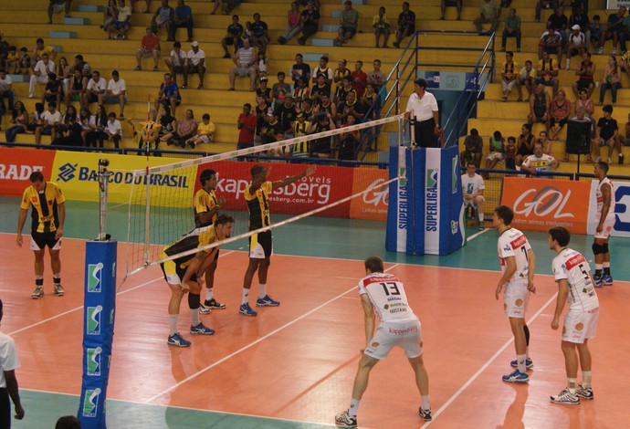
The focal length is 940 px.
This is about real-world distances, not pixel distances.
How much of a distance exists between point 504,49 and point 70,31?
51.1 feet

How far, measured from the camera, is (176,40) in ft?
106

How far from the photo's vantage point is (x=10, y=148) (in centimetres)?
2641

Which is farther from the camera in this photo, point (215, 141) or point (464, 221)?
point (215, 141)

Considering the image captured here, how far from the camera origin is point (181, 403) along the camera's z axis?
10570 mm

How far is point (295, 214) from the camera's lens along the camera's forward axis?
78.0ft

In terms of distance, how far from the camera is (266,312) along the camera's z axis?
14.5m

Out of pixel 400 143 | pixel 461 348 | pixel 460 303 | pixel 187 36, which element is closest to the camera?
pixel 461 348

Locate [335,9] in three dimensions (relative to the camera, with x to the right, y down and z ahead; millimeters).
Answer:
(689, -6876, 31516)

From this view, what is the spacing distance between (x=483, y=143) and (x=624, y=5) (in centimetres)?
685

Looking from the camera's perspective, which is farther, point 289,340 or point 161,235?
point 161,235

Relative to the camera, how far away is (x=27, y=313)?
46.5ft

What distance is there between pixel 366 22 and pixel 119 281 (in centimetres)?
1750

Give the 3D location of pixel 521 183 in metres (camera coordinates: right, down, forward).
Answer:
(4.91, -0.75, 22.31)

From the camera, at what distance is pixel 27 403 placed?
34.3ft

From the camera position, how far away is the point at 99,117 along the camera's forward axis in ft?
95.0

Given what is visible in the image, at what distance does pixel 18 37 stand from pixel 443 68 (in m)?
15.5

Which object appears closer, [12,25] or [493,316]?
[493,316]

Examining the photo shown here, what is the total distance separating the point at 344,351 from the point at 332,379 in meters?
1.08

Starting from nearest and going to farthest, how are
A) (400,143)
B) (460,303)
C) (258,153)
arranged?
(460,303) → (400,143) → (258,153)

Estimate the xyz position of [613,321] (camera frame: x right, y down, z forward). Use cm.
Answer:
(453, 163, 1429)

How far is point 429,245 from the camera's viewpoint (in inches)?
752

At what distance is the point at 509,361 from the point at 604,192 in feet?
16.1
